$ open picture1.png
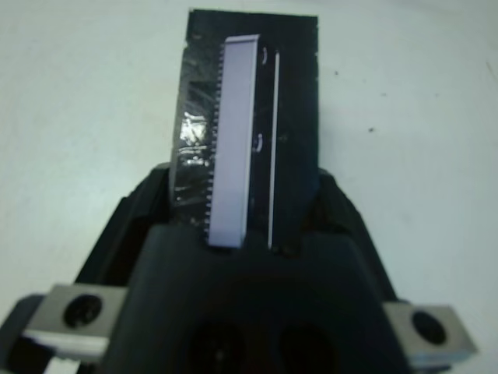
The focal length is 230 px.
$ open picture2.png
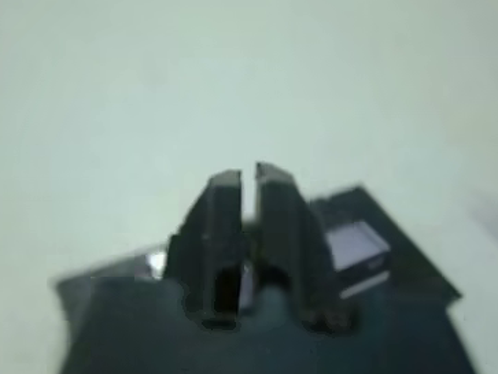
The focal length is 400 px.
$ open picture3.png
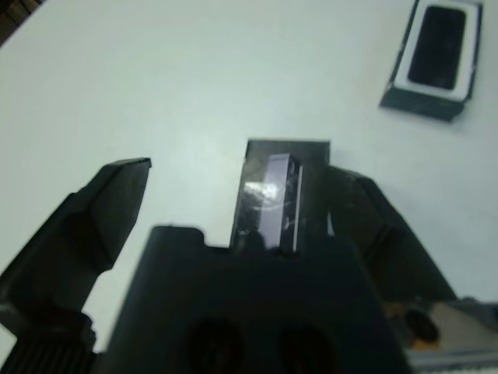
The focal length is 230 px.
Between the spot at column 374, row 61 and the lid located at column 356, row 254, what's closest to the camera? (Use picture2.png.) The lid located at column 356, row 254
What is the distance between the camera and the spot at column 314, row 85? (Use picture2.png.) Roughly 26 cm
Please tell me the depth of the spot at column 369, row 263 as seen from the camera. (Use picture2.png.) Roughly 16 cm
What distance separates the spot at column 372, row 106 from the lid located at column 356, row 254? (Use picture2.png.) Roughly 12 cm
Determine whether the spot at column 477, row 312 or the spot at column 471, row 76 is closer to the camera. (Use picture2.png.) The spot at column 477, row 312
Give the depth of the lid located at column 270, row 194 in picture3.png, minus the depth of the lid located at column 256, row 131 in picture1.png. 5 cm
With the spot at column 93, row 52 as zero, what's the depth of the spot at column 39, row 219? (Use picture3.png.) Roughly -8 cm
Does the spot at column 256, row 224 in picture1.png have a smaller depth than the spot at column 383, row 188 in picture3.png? Yes
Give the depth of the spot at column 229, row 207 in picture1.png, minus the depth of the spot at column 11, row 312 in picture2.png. -4 cm
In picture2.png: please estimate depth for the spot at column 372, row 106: Roughly 25 cm
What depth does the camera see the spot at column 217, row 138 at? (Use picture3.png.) Roughly 20 cm
